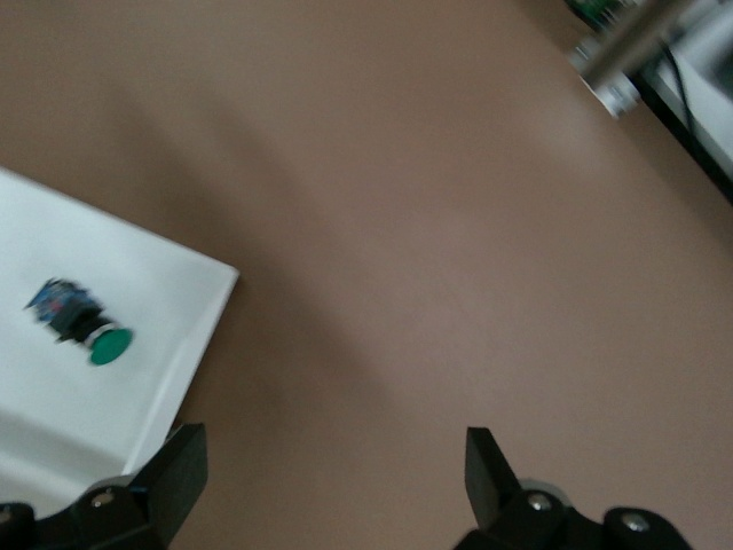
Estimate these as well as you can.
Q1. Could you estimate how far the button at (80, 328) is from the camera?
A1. 364 mm

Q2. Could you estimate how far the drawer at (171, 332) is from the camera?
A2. 413 mm

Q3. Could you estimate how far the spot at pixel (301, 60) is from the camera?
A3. 486 mm

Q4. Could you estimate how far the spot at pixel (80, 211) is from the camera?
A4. 415 mm

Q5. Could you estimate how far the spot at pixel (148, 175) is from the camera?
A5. 477 mm

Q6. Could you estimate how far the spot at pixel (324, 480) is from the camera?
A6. 462 mm

